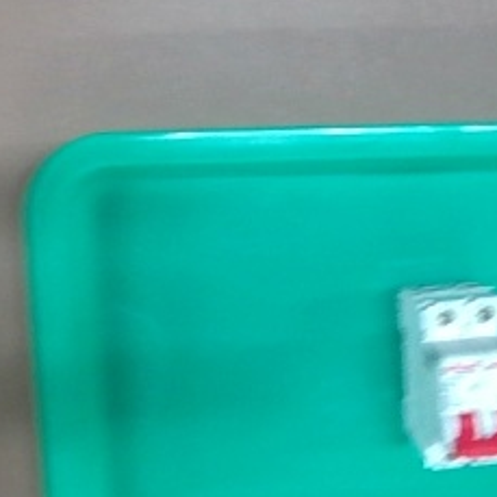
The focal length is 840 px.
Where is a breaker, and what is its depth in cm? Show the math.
Location: (469, 380)
Endpoints: (461, 285), (470, 462)
Span in pixels = sqrt((470 - 461)^2 + (462 - 285)^2) = 177 px
True span: about 7.6 cm
Depth = focal length * true span / span in pixels = 840 * 7.6 / 177 = 36.1 cm
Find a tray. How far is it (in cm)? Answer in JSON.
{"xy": [391, 139], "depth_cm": 35.9}
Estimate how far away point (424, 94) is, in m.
0.383
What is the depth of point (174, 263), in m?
0.393
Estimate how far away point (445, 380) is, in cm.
34.0
